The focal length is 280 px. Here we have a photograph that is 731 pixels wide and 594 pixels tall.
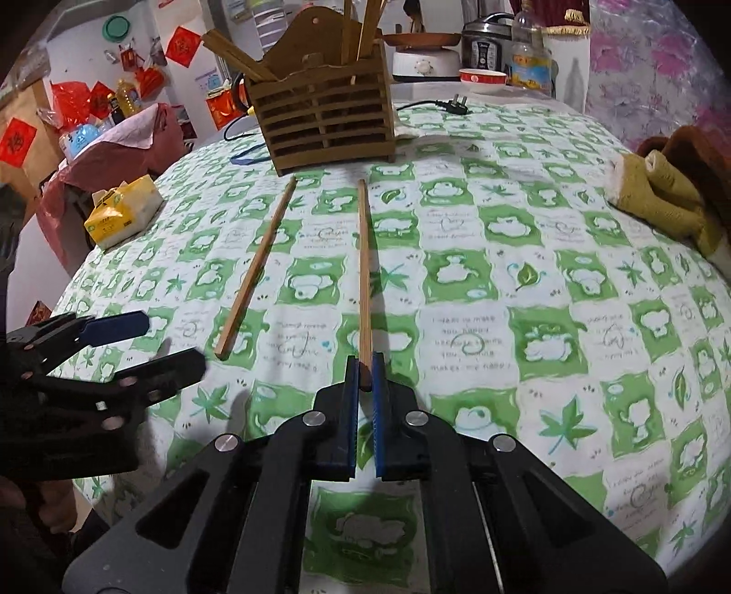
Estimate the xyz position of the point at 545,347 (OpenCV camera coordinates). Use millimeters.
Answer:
(93, 29, 123)

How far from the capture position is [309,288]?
0.586ft

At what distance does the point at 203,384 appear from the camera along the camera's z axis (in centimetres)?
14.3

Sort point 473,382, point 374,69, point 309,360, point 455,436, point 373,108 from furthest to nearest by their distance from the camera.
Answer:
point 373,108 → point 374,69 → point 309,360 → point 473,382 → point 455,436

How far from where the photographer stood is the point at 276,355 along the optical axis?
15.0 centimetres

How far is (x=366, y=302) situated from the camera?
156mm

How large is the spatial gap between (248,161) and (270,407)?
0.355 m

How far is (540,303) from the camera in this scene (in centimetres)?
13.9

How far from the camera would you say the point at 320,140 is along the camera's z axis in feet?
0.909

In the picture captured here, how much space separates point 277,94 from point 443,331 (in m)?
0.279

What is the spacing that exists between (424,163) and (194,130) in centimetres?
280.3

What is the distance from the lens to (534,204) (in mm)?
195

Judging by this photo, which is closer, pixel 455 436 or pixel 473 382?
pixel 455 436

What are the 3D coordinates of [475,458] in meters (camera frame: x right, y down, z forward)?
(0.031, 0.047, 0.066)

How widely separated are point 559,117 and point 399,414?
1.888 feet

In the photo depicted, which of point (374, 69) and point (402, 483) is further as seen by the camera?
point (374, 69)

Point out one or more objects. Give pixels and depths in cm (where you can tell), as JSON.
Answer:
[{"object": "bottle", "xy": [530, 50]}, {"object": "wooden holder", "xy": [322, 119], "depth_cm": 25.2}, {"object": "counter", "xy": [548, 320], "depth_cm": 13.2}]

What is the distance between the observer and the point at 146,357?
16.3 cm
